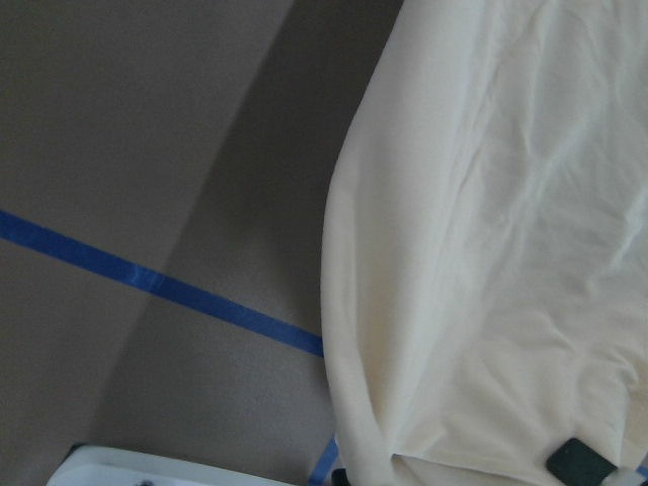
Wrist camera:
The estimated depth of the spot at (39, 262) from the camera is 6.8 in.
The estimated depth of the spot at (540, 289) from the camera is 10.1 in.
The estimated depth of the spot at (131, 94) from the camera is 6.6 in.
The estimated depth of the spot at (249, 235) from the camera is 7.7 in.
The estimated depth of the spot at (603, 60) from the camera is 9.1 in.
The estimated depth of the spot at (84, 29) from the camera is 6.2 in.
